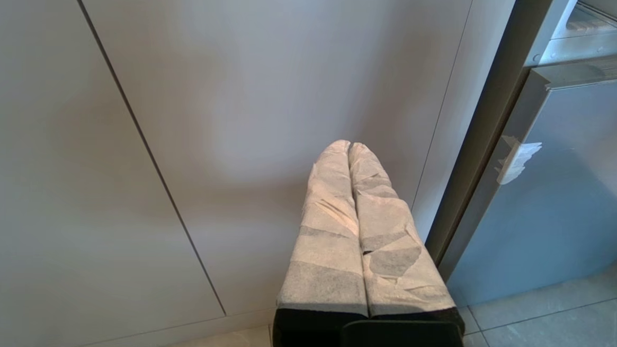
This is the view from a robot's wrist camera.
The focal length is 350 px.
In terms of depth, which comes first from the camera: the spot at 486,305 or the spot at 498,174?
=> the spot at 498,174
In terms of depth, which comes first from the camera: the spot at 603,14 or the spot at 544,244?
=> the spot at 603,14
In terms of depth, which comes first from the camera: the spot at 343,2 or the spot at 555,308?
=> the spot at 343,2
